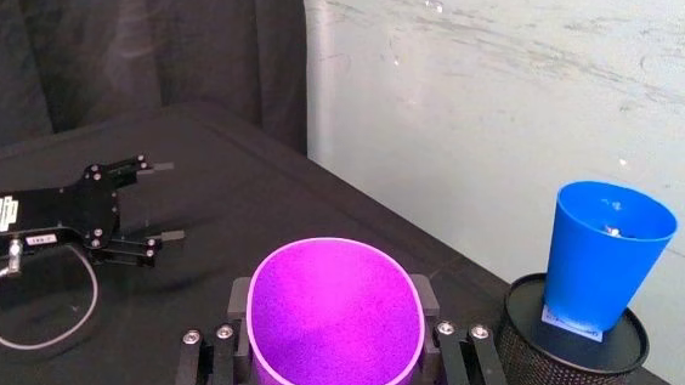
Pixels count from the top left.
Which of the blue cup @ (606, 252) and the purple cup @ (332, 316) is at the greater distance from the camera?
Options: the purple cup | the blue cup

the blue cup

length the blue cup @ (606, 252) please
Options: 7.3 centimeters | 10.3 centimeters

10.3 centimeters

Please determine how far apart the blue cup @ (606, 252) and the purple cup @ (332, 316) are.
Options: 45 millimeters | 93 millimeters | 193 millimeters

193 millimeters

